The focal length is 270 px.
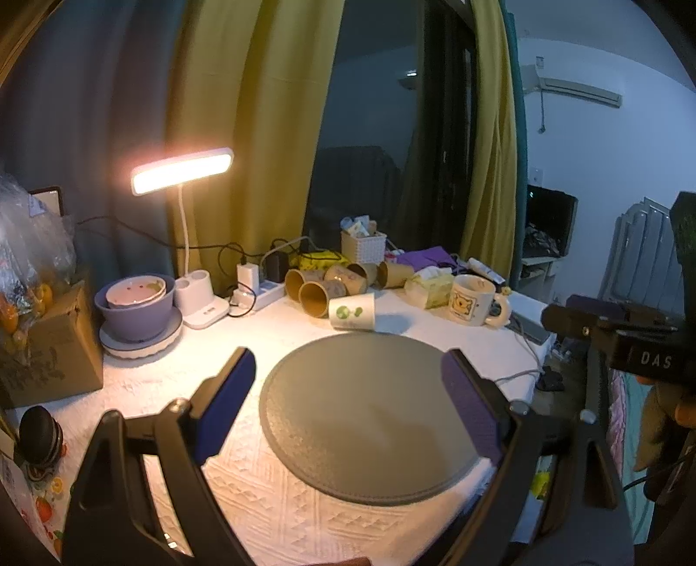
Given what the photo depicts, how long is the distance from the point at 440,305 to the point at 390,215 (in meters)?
0.776

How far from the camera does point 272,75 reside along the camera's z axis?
40.8 centimetres

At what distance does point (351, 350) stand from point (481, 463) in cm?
27.1

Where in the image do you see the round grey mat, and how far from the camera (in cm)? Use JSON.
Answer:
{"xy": [370, 418], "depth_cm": 29.6}

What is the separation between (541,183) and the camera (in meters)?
1.571

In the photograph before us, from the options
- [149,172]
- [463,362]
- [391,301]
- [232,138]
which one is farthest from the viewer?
[391,301]

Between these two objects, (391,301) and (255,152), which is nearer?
(255,152)

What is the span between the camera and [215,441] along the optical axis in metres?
0.073

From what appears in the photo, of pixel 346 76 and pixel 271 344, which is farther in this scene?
pixel 346 76

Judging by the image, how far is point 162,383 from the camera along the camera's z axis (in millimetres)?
295

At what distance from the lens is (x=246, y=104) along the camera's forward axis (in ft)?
1.417

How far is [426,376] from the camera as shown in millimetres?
373

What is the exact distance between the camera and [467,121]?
1.047 metres

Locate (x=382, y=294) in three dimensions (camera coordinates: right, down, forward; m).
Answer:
(0.086, 0.031, 0.642)

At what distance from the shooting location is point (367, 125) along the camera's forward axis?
1012 millimetres

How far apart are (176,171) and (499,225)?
130.6 cm

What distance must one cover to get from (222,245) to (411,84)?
123.5cm

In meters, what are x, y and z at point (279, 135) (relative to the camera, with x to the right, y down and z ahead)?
(-0.142, -0.309, 0.491)
